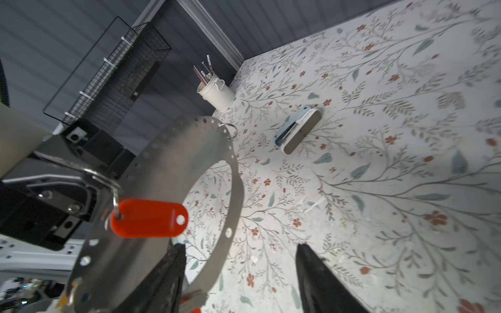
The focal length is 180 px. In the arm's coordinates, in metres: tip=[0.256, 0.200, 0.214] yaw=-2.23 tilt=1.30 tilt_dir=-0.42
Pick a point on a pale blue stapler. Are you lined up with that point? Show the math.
Pale blue stapler: pixel (298, 130)
Where the gripper would land if lowered straight down: (349, 291)
Offset right in the picture: about 0.010 m (as if seen from straight overhead; perspective puts the point's pixel left of the landing spot)
Offset up in the picture: about 0.240 m
Picture right, in the arm's axes = (cos(yaw), sin(yaw)) = (cos(-2.23), sin(-2.23)) = (-0.612, -0.790)
Picture up, in the arm's axes = (-sin(yaw), cos(yaw)) = (0.790, -0.612)
Move = offset right * picture right + offset up * picture up = 0.010 * (-0.612, -0.790) + 0.240 * (0.790, -0.612) = (0.183, -0.155) m
New position = tip + move = (0.256, 0.200) + (0.183, -0.155) = (0.439, 0.045) m
Distance to move = sqrt(0.183^2 + (-0.155)^2) = 0.240 m
Lined up (within 0.02 m)? 0.240 >= 0.02, so no
